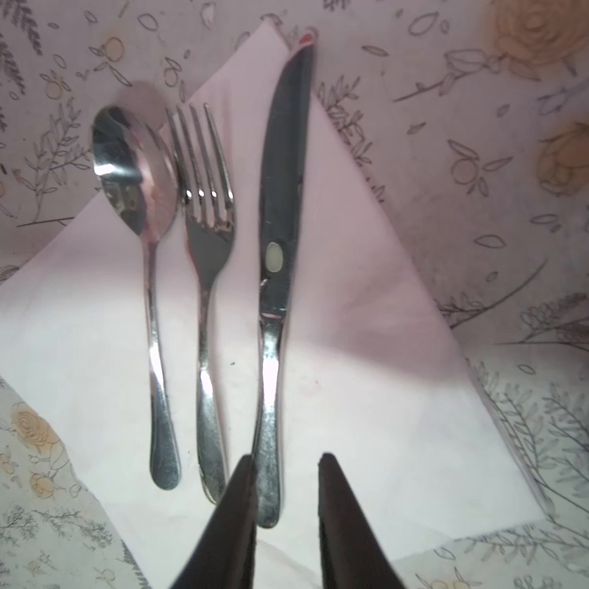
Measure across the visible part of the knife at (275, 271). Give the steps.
Real size ≈ 18.7 cm
Edges: (258, 524), (291, 54)
Apparent size = √((291 - 258)² + (524 - 54)²) = 471 px
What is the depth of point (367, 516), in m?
0.14
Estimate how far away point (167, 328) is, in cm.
15.0
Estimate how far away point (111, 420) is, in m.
0.17
